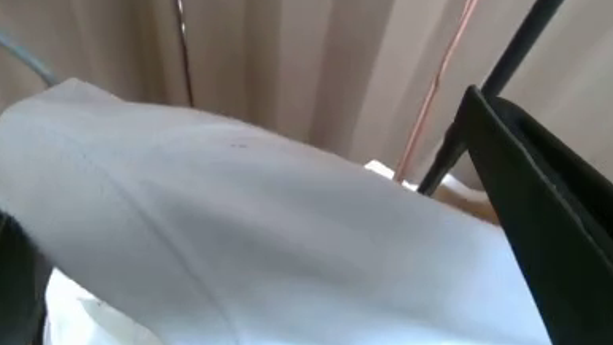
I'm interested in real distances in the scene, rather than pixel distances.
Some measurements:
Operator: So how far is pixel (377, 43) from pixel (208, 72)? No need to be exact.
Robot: 361 mm
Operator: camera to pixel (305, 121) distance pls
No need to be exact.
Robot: 1296 mm
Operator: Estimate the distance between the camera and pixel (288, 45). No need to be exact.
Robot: 1031 mm
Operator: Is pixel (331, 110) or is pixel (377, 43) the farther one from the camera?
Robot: pixel (331, 110)
